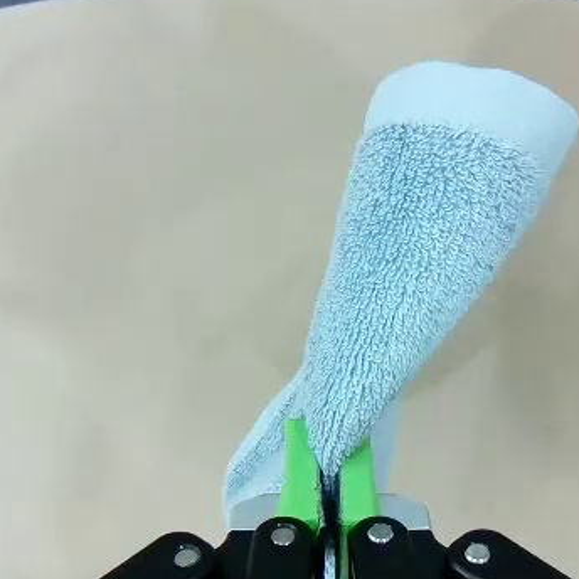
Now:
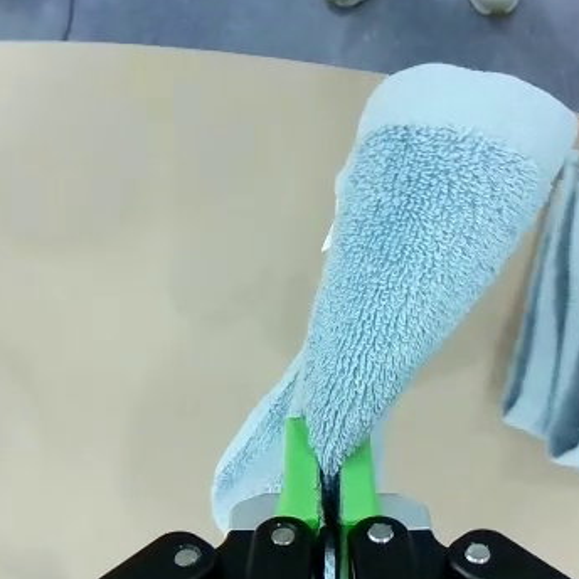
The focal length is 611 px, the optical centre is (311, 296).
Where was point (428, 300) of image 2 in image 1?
moved
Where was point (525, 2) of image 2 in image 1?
out of view
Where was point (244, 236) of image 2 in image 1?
hidden
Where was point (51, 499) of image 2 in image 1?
[179, 506]
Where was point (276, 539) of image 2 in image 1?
on the gripper
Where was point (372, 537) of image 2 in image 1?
on the gripper
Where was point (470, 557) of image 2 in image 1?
on the gripper
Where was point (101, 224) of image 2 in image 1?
[221, 178]
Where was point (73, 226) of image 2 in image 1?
[185, 184]
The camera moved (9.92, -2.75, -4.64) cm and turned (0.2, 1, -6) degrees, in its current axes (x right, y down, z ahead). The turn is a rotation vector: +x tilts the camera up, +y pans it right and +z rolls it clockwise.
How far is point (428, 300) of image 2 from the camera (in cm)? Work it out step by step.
Match in image 1: it moved, so can't triangulate
Depth by eye ~ 13.3 cm
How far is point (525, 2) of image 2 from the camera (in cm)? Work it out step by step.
Match in image 1: out of view, so can't triangulate
Depth by eye ~ 118.7 cm
